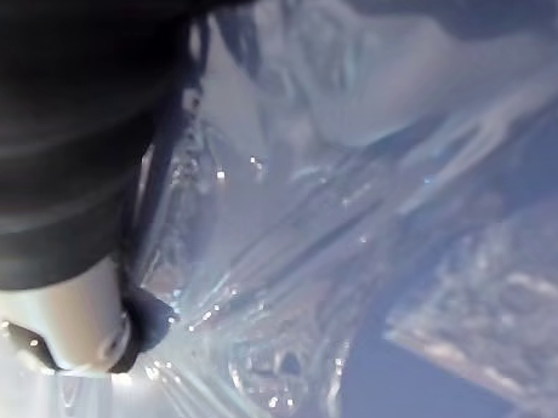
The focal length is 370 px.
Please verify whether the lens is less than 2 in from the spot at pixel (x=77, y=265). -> No.
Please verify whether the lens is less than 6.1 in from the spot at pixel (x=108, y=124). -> Yes.
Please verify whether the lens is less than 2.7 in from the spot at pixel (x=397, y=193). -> No.
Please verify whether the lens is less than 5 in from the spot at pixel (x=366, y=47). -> Yes.
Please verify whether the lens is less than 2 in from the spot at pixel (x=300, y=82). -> No.
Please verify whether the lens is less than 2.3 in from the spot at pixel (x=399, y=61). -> No.
